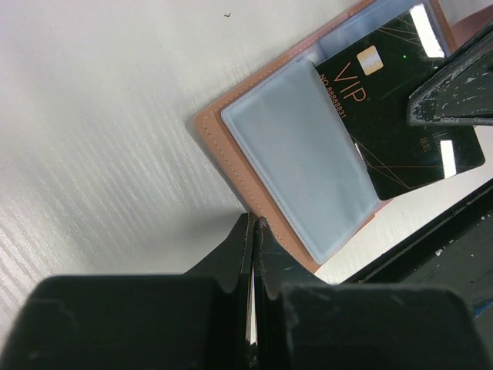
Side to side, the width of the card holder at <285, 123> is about 5 cm.
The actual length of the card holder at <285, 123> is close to 9 cm.
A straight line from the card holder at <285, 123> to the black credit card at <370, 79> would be 5 cm long.
